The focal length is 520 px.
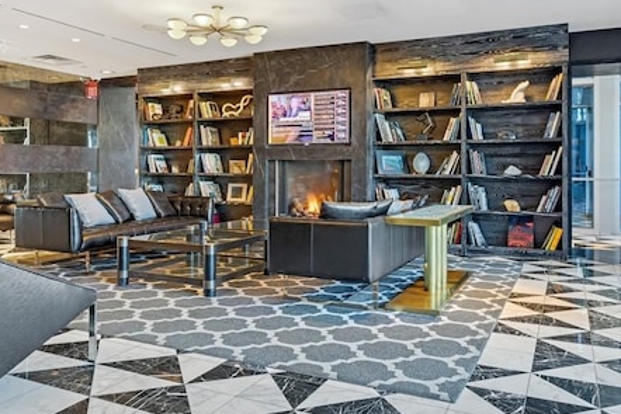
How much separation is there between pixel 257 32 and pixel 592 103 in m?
6.05

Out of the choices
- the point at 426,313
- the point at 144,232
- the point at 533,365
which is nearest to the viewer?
the point at 533,365

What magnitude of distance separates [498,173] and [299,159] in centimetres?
253

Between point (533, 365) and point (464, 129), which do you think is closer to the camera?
point (533, 365)

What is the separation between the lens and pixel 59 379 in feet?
9.05

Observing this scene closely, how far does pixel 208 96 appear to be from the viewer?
807cm

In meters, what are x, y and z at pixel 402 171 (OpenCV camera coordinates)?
(1.19, -0.46, 6.72)

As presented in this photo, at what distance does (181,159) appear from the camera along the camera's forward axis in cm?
853

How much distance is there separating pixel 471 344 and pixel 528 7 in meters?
3.54

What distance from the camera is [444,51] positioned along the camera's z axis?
20.5 feet

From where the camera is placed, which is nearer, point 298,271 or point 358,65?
point 298,271

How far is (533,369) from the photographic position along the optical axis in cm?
278

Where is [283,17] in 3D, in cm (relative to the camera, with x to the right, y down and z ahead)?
(-28, -198, 537)

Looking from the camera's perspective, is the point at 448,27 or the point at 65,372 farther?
the point at 448,27

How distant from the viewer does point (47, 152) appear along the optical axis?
8523mm

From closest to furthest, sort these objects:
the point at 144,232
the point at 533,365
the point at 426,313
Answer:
1. the point at 533,365
2. the point at 426,313
3. the point at 144,232

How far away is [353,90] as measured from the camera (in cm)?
655

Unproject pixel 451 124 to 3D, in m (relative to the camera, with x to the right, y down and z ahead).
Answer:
(1.71, -1.01, 6.25)

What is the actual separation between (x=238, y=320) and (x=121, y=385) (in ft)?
3.69

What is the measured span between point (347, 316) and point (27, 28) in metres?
4.87

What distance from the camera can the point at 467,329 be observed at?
3.46 metres

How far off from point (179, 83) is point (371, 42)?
127 inches

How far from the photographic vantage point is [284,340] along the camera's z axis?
329 cm
